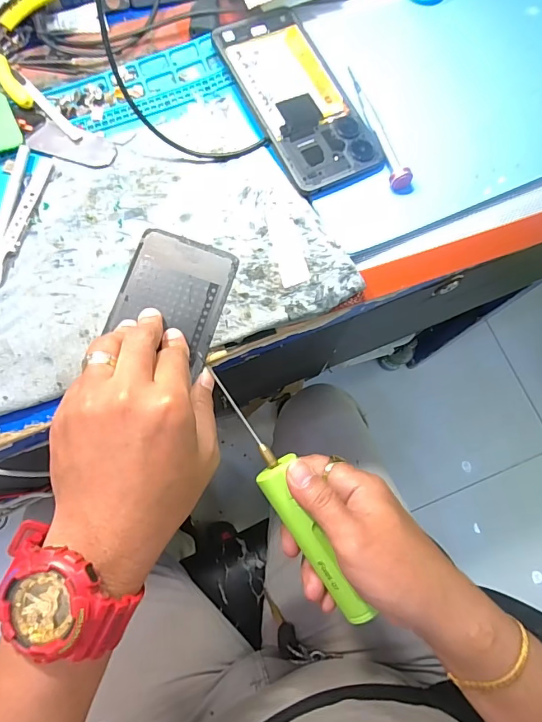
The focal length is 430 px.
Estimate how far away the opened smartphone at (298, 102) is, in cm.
34.5
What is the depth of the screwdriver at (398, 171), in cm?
33.9
